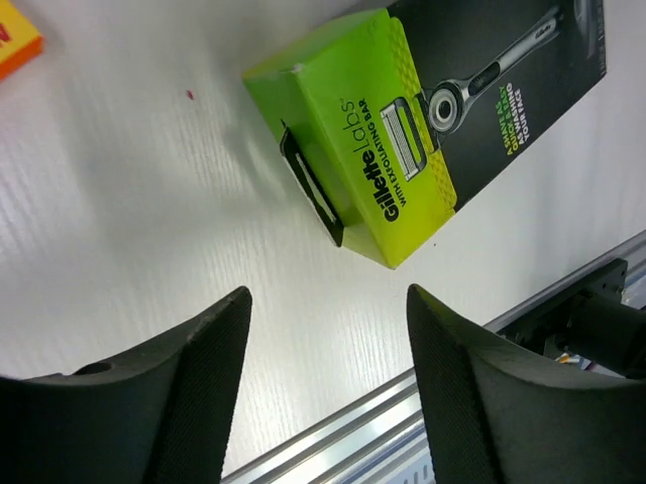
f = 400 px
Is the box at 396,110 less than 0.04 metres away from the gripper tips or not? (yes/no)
no
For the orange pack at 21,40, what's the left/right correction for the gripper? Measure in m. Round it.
0.09 left
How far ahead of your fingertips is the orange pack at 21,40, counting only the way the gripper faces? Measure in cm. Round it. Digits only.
4
